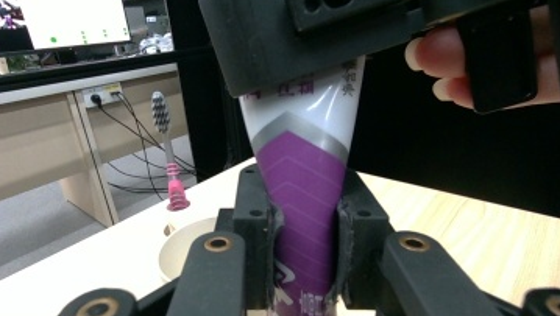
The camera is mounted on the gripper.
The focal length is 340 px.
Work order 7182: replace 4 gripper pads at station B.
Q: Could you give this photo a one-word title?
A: Toothpaste
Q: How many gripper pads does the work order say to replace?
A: The work order says to replace 4 gripper pads.
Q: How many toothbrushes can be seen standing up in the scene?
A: Just one.
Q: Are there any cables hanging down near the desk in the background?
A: Yes, several dark cables hang down by the desk.
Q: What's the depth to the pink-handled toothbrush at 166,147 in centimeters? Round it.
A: 26
